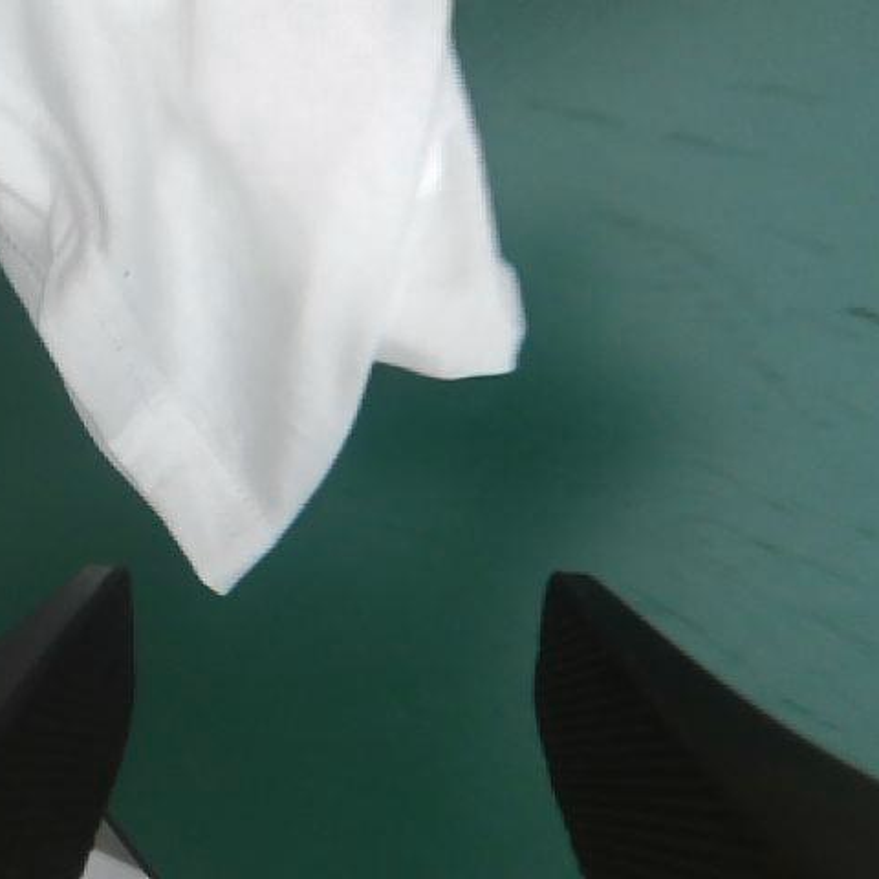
<question>does the gripper need to shift left to line up with the cloth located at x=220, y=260</question>
<answer>yes</answer>
<question>How much further along its pointing direction must the tool tip go to reach the level of the cloth (cm)? A rough figure will do.</question>
<answer>9</answer>
<question>Please report the up or down distance, in the wrist camera image, between the gripper's pointing line and the cloth. [cm] A rough figure will do. Positive means down.</question>
<answer>-3</answer>
